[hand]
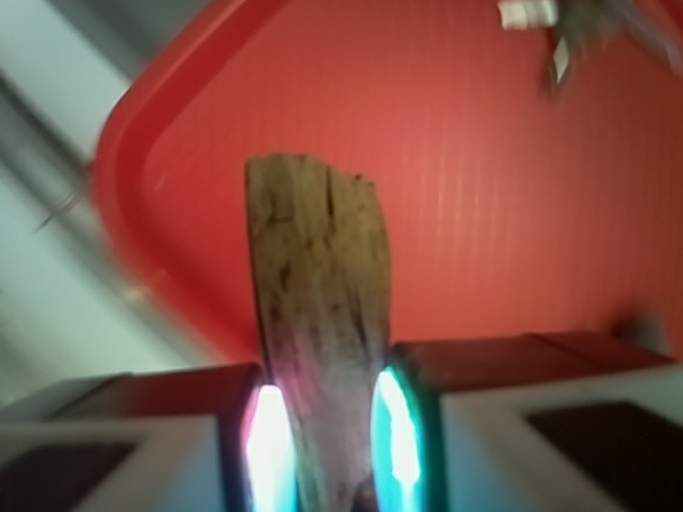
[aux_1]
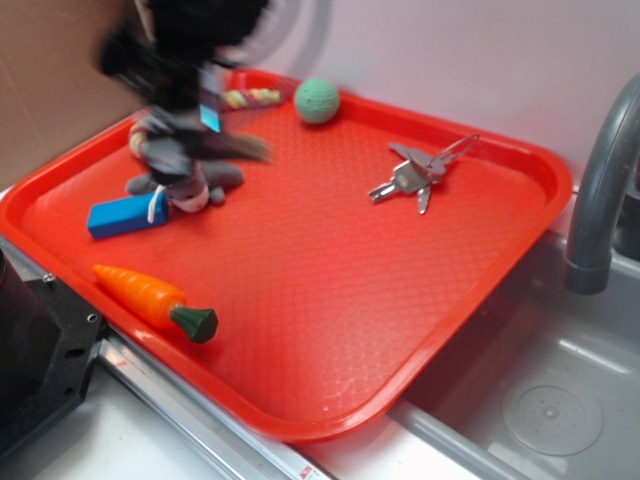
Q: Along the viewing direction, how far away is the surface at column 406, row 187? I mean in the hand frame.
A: Somewhere near 181 mm.
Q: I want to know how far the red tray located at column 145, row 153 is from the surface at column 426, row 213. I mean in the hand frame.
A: ~138 mm
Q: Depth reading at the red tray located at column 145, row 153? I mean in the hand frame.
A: It's roughly 177 mm from the lens.
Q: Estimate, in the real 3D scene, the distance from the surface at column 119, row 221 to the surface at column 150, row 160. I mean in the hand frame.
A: ~33 mm
